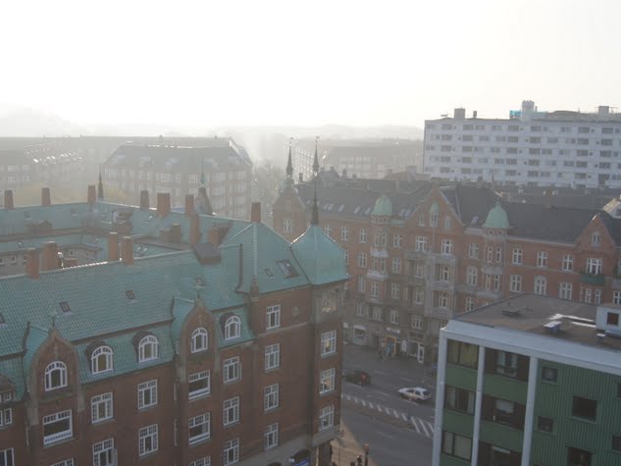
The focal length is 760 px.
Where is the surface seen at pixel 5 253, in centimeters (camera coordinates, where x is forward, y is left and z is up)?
(7272, 2961, -201)

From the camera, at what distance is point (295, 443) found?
60196 millimetres

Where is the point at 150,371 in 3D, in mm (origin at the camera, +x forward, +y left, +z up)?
(48744, 10346, -8952)

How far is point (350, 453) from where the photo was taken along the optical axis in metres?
66.4

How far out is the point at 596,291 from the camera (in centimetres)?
7778

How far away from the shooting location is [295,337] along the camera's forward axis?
5924 cm

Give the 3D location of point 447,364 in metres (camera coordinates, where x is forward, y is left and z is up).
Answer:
(43.78, -7.81, -7.51)

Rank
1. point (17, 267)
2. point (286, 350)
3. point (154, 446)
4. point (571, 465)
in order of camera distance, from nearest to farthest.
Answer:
point (571, 465) < point (154, 446) < point (286, 350) < point (17, 267)

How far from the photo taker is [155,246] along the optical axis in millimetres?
70013

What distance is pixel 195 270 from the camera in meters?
56.0

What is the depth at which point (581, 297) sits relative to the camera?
259 feet

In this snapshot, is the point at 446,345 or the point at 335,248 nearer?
the point at 446,345

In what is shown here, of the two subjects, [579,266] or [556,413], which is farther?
[579,266]

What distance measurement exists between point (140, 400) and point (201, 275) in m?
11.1

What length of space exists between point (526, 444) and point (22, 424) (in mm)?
27929

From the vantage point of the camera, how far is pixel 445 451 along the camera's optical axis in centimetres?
4424

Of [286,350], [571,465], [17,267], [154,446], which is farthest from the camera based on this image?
[17,267]

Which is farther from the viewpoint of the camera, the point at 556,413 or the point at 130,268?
the point at 130,268

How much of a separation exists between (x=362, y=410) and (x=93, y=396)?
1423 inches

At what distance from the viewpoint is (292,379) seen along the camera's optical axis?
59.2 meters

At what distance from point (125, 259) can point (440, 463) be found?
2519cm

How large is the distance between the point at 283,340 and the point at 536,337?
22.1 m

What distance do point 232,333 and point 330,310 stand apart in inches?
402
